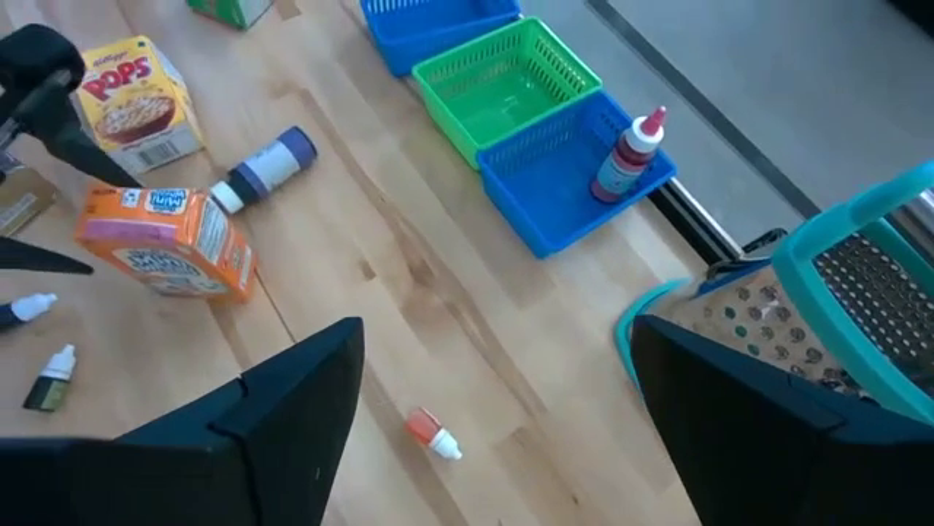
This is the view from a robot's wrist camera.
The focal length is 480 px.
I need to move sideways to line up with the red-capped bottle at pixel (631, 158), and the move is 12.9 centimetres to the right.
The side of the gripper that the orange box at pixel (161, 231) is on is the left.
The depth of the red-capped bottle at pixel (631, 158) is 40.2 centimetres.
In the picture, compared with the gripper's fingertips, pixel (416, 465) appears lower.
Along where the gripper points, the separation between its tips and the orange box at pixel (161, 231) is 17.6 centimetres.
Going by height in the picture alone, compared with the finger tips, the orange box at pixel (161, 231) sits higher.
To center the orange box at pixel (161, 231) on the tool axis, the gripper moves 19.4 centimetres to the left and 2.7 centimetres down.
